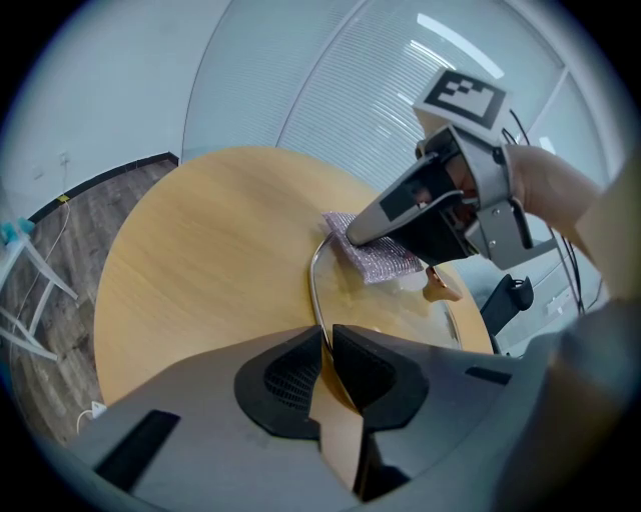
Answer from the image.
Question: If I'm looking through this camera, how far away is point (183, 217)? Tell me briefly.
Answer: In camera coordinates, point (183, 217) has a depth of 11.1 cm.

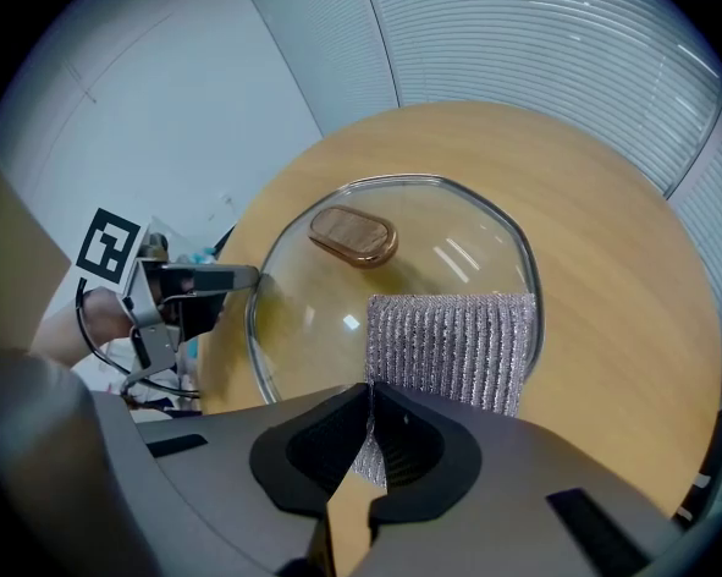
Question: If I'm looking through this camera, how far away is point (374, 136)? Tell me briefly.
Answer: In camera coordinates, point (374, 136) has a depth of 33.2 cm.

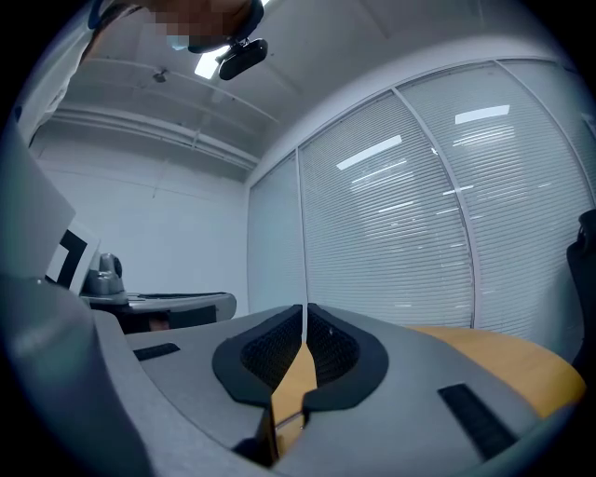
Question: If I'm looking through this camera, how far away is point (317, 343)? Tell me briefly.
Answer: In camera coordinates, point (317, 343) has a depth of 8.6 cm.

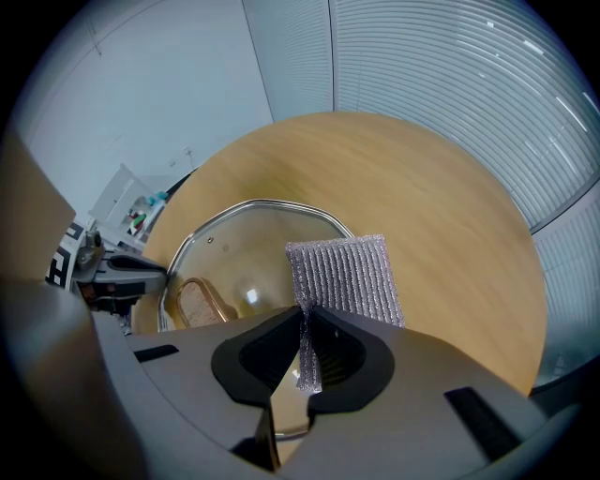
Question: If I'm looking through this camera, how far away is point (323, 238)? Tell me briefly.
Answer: In camera coordinates, point (323, 238) has a depth of 16.9 cm.

